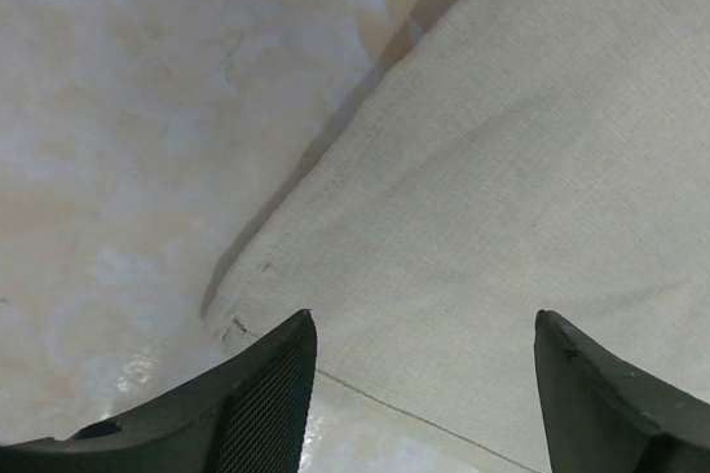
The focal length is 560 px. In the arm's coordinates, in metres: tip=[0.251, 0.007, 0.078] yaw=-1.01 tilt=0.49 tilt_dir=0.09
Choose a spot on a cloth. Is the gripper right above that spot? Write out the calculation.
Cloth: pixel (635, 159)
Where the gripper would land: (383, 232)
Offset right in the picture ≈ 0.100 m
Offset up in the picture ≈ 0.022 m
Picture right, in the arm's axes = (cos(yaw), sin(yaw)) = (cos(-1.01), sin(-1.01)) = (0.532, -0.847)
Picture up, in the arm's axes = (-sin(yaw), cos(yaw)) = (0.847, 0.532)
Move = offset right * picture right + offset up * picture up = 0.100 * (0.532, -0.847) + 0.022 * (0.847, 0.532) = (0.072, -0.073) m
Target = tip + move = (0.251, 0.007) + (0.072, -0.073) = (0.323, -0.066) m
Length of the move = sqrt(0.072^2 + (-0.073)^2) = 0.103 m
Lined up (within 0.02 m)? 0.103 >= 0.02, so no
